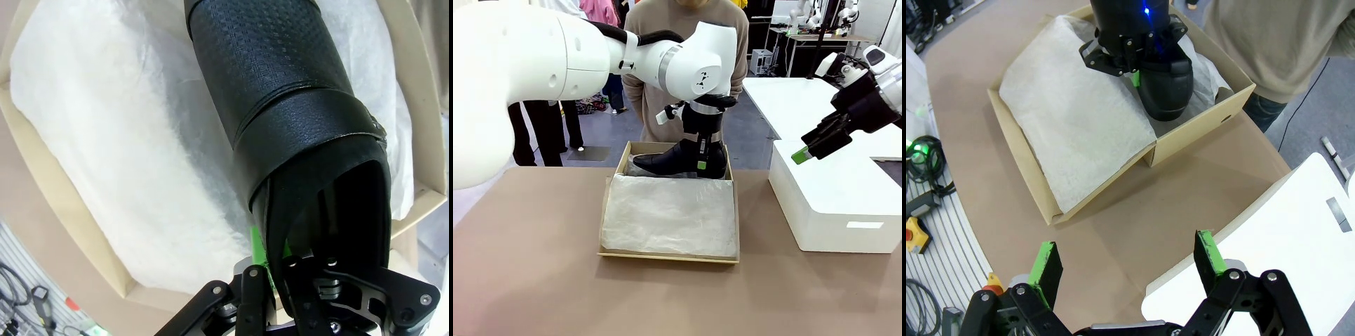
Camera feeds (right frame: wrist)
Check whether the distance from the camera to the box near 1039,188 is below 90 cm.

Yep

I want to know how far the box near 1039,188 is from the surface at 1249,177. In cm, please.

39.3

Estimate the true distance between the surface at 1031,171 and the surface at 1269,156. In cm, please.

46.5

Which is closer: the surface at 1031,171, the surface at 942,209?

surface at 1031,171

